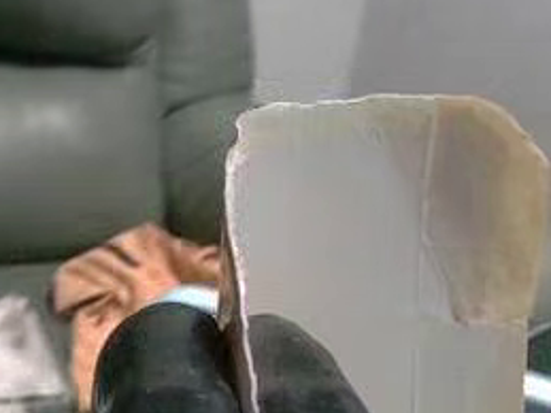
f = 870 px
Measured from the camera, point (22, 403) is 73 cm away.
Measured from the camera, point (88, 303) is 83 cm away.
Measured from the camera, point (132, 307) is 84 cm away.
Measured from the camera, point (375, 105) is 13 cm away.
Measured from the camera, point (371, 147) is 13 cm away.
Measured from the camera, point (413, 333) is 14 cm away.
